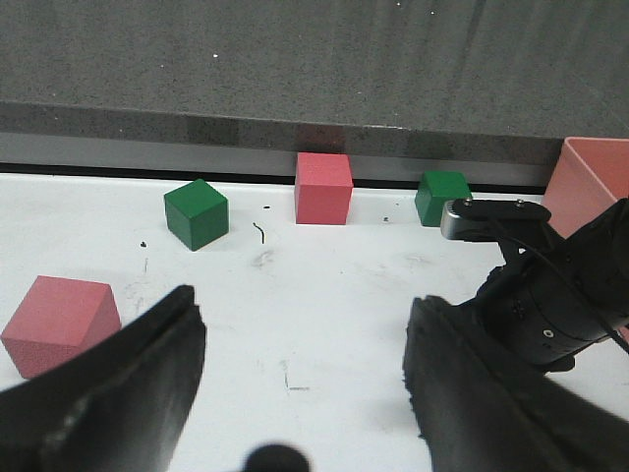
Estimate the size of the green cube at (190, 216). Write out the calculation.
Real size ~ 7.2 cm
Opposite edges: (169, 228), (225, 197)
Size in pixels = sqrt((225 - 169)**2 + (228 - 197)**2) = 64 px
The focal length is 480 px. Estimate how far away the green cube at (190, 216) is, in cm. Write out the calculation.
Depth = focal length * real size / size in pixels = 480 * 7.2 / 64 = 54.0 cm
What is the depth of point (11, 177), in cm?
57.1
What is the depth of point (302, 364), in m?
0.43
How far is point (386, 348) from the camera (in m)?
0.45
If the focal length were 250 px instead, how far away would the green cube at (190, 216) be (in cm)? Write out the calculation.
Depth = focal length * real size / size in pixels = 250 * 7.2 / 64 = 28.1 cm
